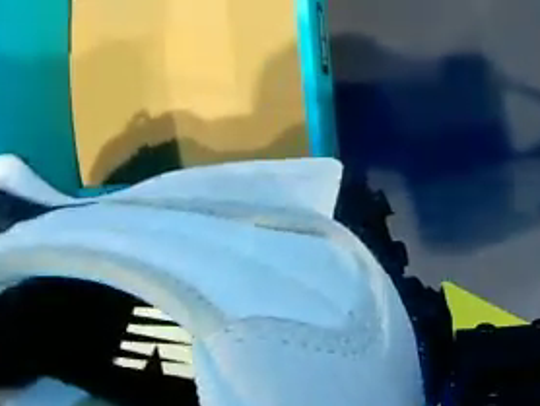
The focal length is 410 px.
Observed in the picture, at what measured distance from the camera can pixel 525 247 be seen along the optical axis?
0.364 metres

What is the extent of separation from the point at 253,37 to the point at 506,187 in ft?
0.936

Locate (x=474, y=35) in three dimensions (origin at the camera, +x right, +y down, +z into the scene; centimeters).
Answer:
(18.5, -15.4, 32.1)

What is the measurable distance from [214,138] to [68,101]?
18.6 cm

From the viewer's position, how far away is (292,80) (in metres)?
0.366

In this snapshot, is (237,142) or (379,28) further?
(237,142)

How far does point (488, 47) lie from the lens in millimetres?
321

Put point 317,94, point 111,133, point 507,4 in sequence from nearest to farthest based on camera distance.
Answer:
point 317,94
point 507,4
point 111,133

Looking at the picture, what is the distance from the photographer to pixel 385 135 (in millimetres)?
363

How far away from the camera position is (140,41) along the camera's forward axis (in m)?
0.388

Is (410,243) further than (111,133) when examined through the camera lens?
No

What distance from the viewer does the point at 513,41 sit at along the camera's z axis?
1.028 feet

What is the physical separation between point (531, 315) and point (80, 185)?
1.721ft

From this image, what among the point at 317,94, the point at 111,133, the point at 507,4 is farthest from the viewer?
the point at 111,133

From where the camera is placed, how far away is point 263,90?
1.227ft

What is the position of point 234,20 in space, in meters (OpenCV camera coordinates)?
(-0.042, -0.168, 0.364)

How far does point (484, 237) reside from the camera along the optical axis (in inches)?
14.55

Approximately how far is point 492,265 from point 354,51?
0.844ft

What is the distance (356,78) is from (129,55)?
0.776 ft

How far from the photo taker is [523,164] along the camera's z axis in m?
0.342

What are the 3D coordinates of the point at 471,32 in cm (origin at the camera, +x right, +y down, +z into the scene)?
(18.1, -15.7, 32.1)

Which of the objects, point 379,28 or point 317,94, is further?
point 379,28

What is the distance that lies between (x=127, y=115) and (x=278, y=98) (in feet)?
0.542
